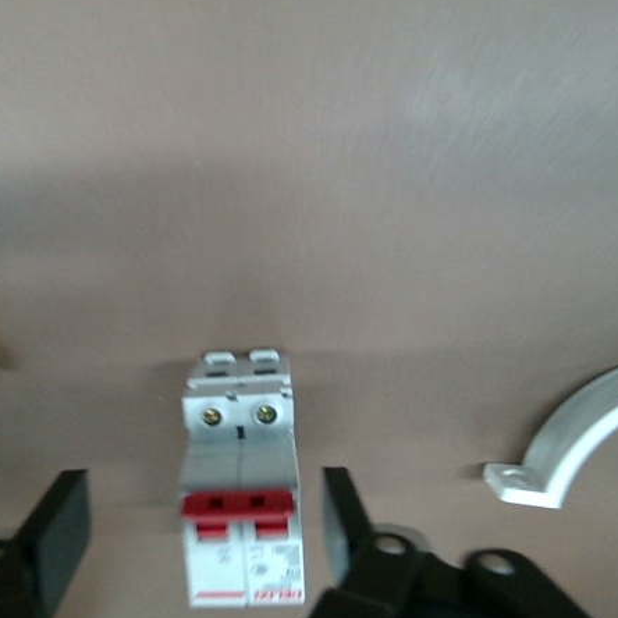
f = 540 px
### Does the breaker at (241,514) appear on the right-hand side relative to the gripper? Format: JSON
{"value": true}

